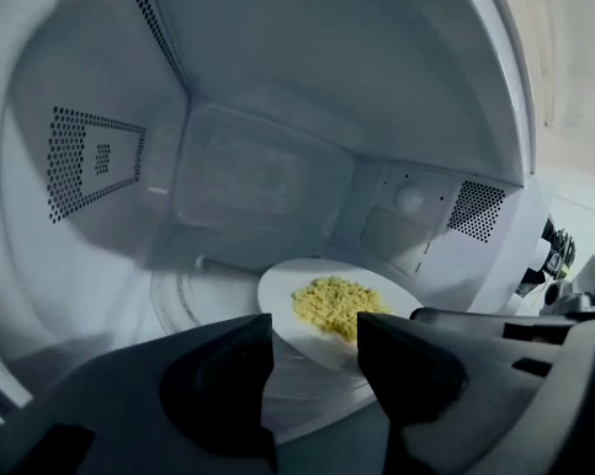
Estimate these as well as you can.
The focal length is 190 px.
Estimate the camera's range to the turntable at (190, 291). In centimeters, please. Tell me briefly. 13.9 centimeters, roughly.
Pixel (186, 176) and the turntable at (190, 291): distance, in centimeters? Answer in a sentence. They're about 17.1 centimeters apart.
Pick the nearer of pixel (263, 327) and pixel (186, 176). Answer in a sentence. That's pixel (263, 327).
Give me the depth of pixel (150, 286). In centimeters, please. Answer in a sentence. I'd estimate 12.6 centimeters.
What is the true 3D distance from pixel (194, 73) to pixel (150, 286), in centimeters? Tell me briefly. Around 18.3 centimeters.
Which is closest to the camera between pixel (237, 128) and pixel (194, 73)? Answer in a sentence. Pixel (194, 73) is closest.
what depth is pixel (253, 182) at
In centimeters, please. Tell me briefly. Approximately 28.0 centimeters.
